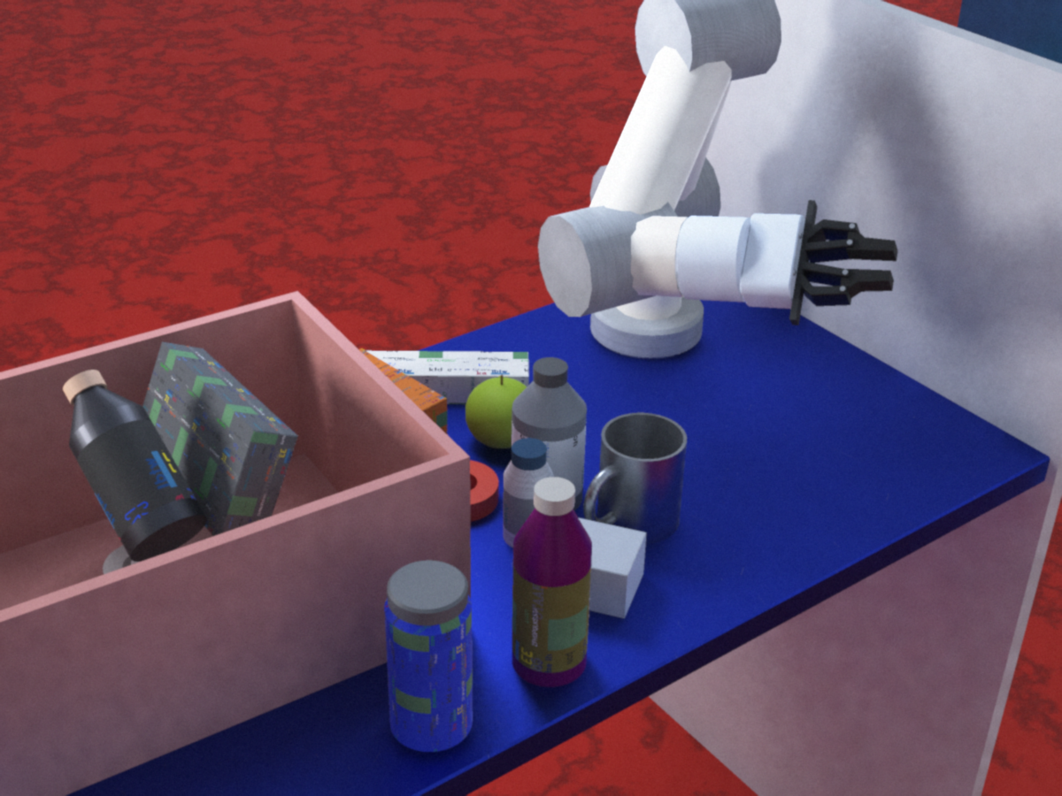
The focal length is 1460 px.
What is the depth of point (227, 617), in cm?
104.2
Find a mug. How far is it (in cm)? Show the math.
Pixel: (636, 480)
Opposite edges: (627, 527), (656, 415)
Size in pixels = √((656 − 627)² + (527 − 415)²) = 116 px
Physical size ≈ 10.4 cm
Depth = focal length × physical size / size in pixels = 1460 × 10.4 / 116 = 130.9 cm
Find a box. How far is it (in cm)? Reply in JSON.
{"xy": [219, 437], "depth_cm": 111.4}
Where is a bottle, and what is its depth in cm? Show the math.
Pixel: (550, 588)
Opposite edges: (512, 580), (589, 583)
Size in pixels = √((589 − 512)² + (583 − 580)²) = 77 px
Physical size ≈ 5.8 cm
Depth = focal length × physical size / size in pixels = 1460 × 5.8 / 77 = 110.0 cm
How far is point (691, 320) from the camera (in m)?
1.547
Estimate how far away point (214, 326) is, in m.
1.266
